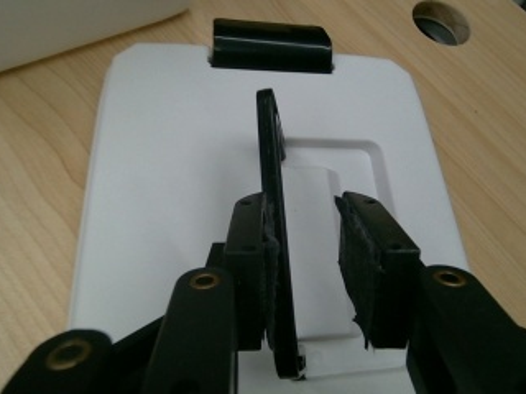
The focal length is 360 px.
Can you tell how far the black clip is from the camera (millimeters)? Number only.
198

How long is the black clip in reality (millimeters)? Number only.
67

